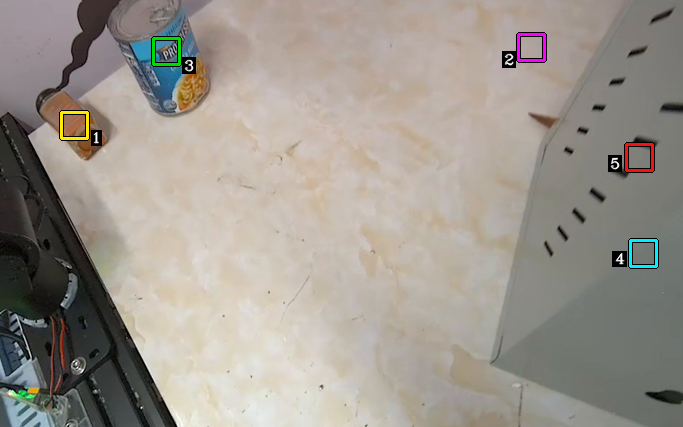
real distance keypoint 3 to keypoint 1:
5.7 inches.
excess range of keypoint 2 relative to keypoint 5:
11.7 inches.
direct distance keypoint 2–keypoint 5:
13.2 inches.
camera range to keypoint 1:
17.3 inches.
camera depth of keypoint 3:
16.7 inches.
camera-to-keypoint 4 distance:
7.5 inches.
